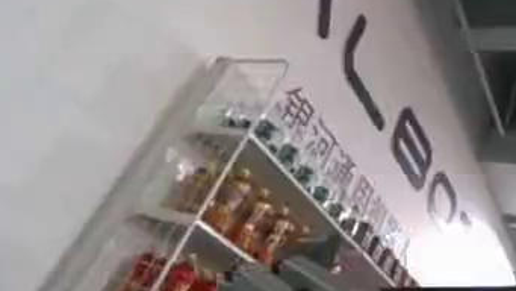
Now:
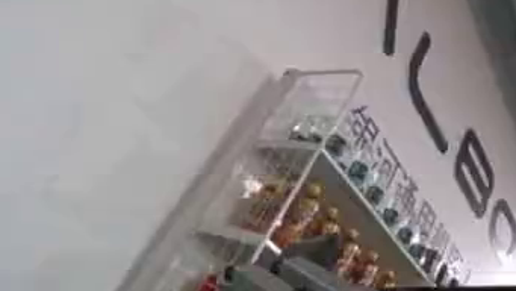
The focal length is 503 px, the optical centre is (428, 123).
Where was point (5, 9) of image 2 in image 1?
out of view
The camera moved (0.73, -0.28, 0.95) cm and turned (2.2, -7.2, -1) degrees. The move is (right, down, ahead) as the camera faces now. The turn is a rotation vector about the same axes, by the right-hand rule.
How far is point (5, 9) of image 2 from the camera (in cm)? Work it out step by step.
In image 1: out of view, so can't triangulate
Depth: about 88.2 cm
